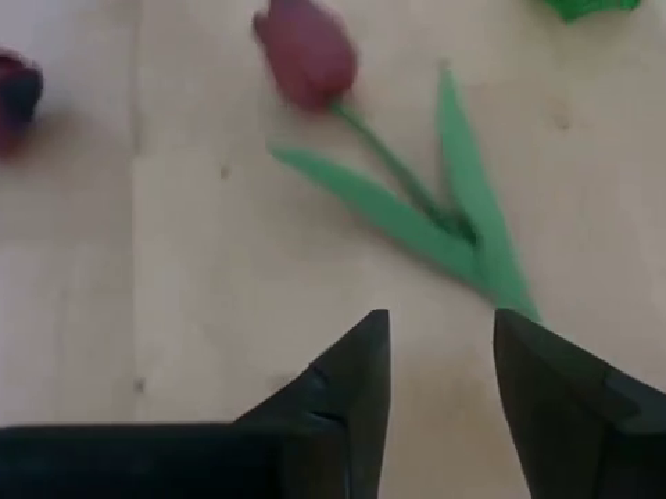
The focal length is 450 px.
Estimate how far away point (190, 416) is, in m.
0.149
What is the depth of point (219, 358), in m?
0.155
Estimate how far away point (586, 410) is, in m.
0.063
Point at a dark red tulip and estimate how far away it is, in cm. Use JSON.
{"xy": [301, 33], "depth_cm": 16.2}
